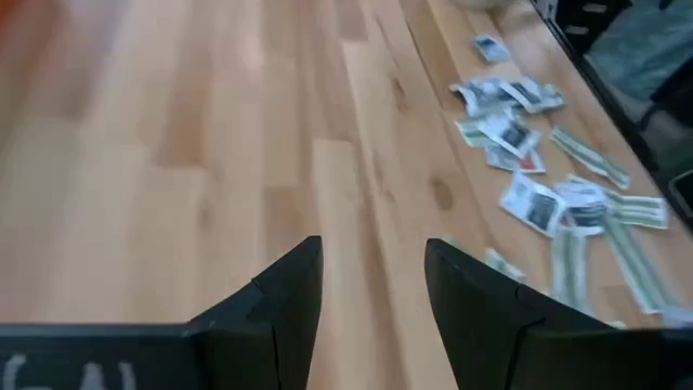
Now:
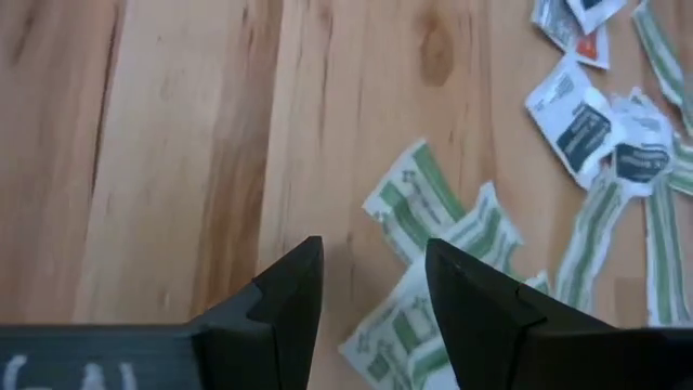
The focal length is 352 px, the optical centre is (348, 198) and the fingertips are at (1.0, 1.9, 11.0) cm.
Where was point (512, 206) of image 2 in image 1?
[510, 256]
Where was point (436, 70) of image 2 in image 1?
[446, 204]
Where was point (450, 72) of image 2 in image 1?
[453, 202]
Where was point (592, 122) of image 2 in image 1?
[545, 202]
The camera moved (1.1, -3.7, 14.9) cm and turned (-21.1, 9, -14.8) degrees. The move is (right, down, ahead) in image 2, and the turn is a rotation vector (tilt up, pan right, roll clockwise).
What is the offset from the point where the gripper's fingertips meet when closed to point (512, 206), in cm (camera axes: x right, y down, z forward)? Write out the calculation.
In image 1: (510, 256)
Lens distortion: small
Without the rotation = (510, 256) rotated by (21.1, -9, 14.8) degrees = (443, 157)
Shift in x = 443 - 512 = -69 px
Pixels from centre = 443 - 348 = 95 px
Depth = (focal length · move right - pixels from centre · move ahead) / shift = (352 · 1.1 - 95 · 14.9) / (-69) = (387.2 - 1415.5) / (-69) = -1028.3 / (-69) = 14.9 cm
Right of the camera = (x - centre x) · depth / focal length = (512 - 348) · 14.9 / 352 = 6.9 cm
Down from the camera = (y - centre y) · depth / focal length = (206 - 198) · 14.9 / 352 = 0.3 cm
From the fingertips = (right, down, depth) - fingertips = (6.9, 0.3, 14.9) - (1.0, 1.9, 11.0) = (5.9, -1.6, 3.9) cm
Between the fingers? no
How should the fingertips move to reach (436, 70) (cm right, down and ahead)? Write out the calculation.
In image 1: (446, 204)
Lens distortion: small
Without the rotation = (446, 204) rotated by (21.1, -9, 14.8) degrees = (404, 91)
Shift in x = 404 - 436 = -32 px
Pixels from centre = 404 - 348 = 56 px
Depth = (focal length · move right - pixels from centre · move ahead) / shift = (352 · 1.1 - 56 · 14.9) / (-32) = (387.2 - 834.4) / (-32) = -447.2 / (-32) = 14.0 cm
Right of the camera = (x - centre x) · depth / focal length = (436 - 348) · 14.0 / 352 = 3.5 cm
Down from the camera = (y - centre y) · depth / focal length = (70 - 198) · 14.0 / 352 = -5.1 cm
From the fingertips = (right, down, depth) - fingertips = (3.5, -5.1, 14.0) - (1.0, 1.9, 11.0) = (2.5, -7.0, 3.0) cm
Between the fingers? no
